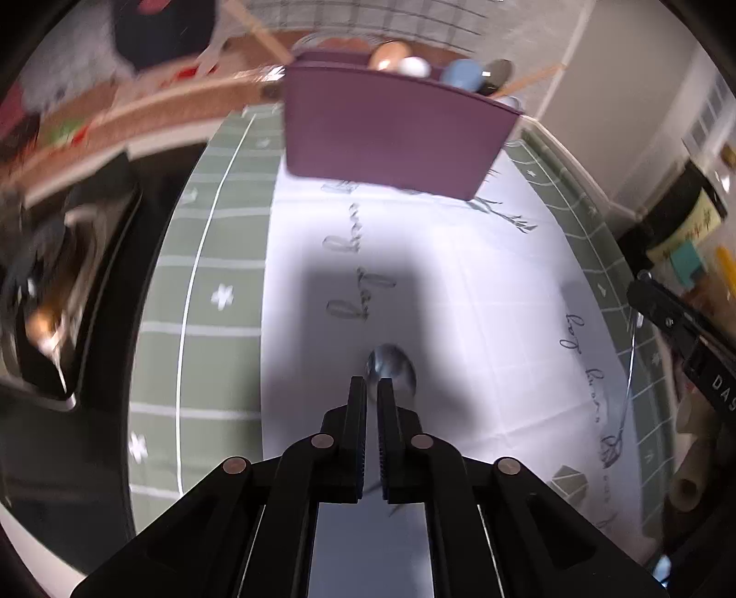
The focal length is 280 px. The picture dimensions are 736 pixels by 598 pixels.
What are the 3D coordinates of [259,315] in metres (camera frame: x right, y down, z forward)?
(-0.064, 0.003, 0.158)

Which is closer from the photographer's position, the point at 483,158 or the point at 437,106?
the point at 437,106

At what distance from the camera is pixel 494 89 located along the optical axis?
0.179 m

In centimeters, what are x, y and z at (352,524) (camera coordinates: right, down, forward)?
(-0.9, 10.7, 11.2)

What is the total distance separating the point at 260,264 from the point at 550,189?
0.364m

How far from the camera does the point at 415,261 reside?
195mm

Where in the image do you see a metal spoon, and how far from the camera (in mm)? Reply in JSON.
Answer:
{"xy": [393, 368], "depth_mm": 150}

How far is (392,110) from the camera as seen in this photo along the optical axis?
164 millimetres

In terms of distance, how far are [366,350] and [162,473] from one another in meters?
0.138

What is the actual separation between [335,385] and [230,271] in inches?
3.87

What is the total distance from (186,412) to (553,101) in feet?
1.817

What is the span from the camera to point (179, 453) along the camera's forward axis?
0.110 meters

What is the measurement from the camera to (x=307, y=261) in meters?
0.180

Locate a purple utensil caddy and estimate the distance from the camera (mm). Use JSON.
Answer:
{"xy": [391, 134], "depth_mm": 183}

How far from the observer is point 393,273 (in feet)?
0.614

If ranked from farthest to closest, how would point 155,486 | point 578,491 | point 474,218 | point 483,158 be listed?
point 474,218 > point 483,158 > point 578,491 > point 155,486

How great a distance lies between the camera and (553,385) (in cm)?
16.6

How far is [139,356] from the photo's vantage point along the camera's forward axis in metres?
0.126

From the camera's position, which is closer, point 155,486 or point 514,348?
point 155,486
